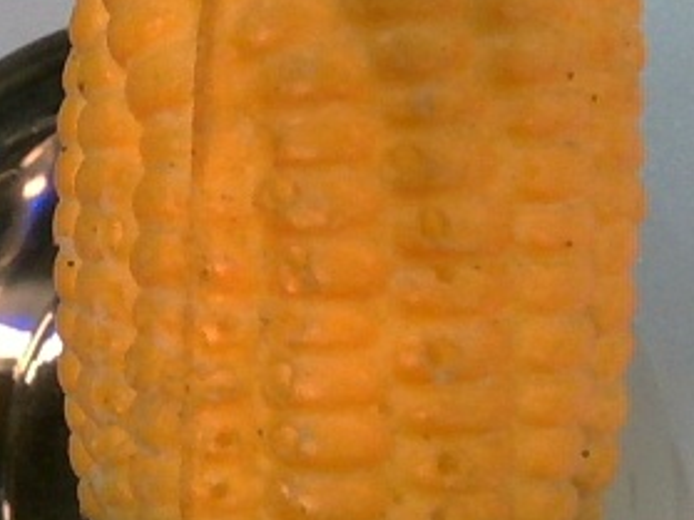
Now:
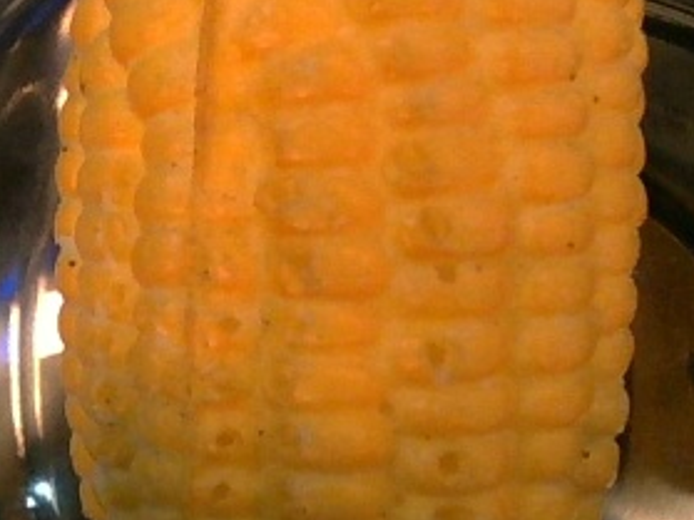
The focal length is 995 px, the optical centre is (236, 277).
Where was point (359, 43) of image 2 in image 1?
moved
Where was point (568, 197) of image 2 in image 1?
moved
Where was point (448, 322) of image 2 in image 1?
moved
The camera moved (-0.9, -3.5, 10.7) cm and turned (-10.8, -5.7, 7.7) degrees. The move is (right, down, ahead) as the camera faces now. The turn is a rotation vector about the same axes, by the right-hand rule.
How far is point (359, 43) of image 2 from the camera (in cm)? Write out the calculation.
Same point in image 1: it moved, so can't triangulate
Estimated depth ≈ 6.3 cm
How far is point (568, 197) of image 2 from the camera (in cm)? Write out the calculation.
Same point in image 1: it moved, so can't triangulate
Estimated depth ≈ 6.6 cm
